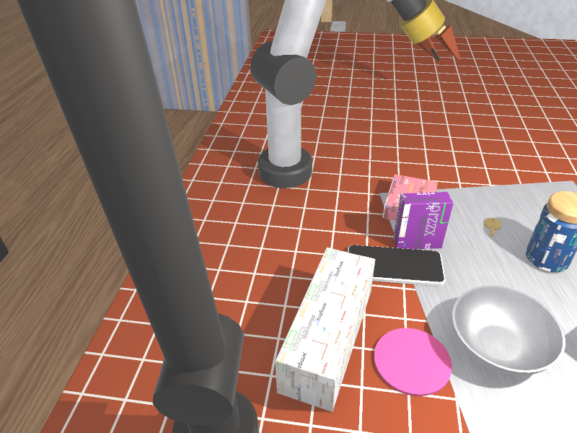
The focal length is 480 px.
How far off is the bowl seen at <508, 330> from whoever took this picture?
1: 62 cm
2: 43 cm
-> 1
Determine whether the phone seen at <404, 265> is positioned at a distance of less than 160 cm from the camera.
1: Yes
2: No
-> 1
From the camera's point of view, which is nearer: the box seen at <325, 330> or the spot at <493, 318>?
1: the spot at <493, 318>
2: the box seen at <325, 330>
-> 2
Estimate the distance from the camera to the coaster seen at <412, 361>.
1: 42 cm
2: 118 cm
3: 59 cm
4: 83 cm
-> 3
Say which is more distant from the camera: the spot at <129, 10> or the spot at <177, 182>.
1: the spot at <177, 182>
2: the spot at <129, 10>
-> 1
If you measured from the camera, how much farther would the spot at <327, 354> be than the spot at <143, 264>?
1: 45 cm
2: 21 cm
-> 2
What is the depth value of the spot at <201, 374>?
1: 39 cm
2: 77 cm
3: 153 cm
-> 1
